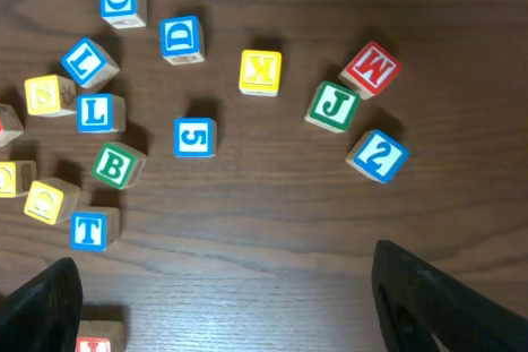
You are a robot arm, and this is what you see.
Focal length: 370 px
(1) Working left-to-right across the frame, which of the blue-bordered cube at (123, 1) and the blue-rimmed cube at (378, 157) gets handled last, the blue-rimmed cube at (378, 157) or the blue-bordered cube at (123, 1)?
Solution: the blue-rimmed cube
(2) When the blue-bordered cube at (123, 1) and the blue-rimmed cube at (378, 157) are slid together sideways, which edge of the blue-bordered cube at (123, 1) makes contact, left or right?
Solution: right
